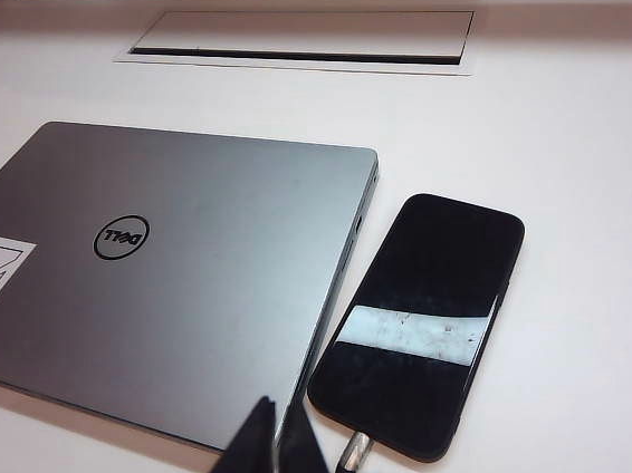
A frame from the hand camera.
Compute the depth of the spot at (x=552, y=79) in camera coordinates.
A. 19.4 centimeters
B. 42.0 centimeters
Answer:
B
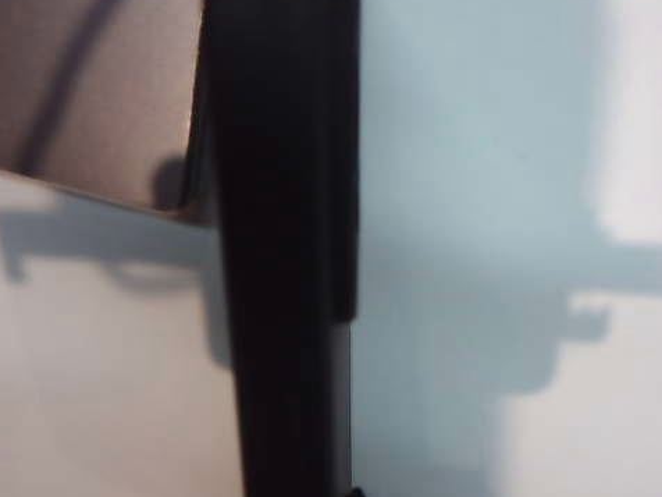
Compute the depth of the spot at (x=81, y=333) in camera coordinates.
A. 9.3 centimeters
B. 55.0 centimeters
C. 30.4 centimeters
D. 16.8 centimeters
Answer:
D
